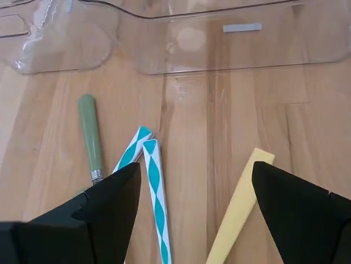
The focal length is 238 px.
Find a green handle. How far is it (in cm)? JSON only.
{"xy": [89, 136], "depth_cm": 25.1}
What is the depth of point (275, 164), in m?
0.204
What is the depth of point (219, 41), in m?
0.206
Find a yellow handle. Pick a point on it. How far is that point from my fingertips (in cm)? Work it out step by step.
Where the fingertips would meet: at (195, 175), depth ~ 11.0 cm
Yellow handle: at (239, 209), depth ~ 19.6 cm
Forward = object depth - fingertip depth = 19.6 - 11.0 = 8.6 cm
Right of the fingertips ~ 4.4 cm
Down from the fingertips ~ 4.3 cm
Straight-line distance = sqrt(forward**2 + right**2 + down**2) = sqrt(8.6**2 + 4.4**2 + 4.3**2) = 10.6 cm
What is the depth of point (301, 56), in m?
0.222
